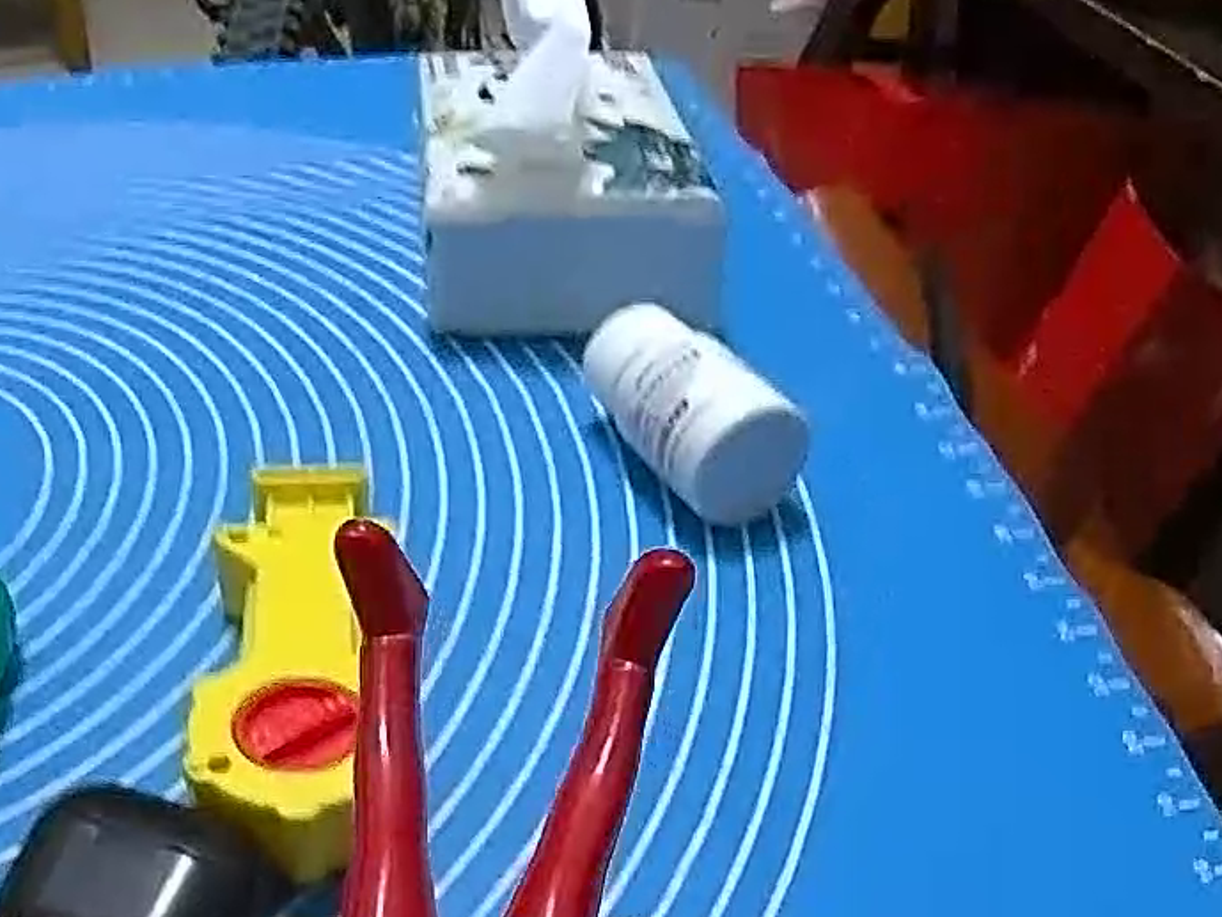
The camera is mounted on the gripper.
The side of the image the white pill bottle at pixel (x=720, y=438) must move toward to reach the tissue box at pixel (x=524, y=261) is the left.
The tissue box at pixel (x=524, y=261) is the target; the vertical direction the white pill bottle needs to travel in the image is up.
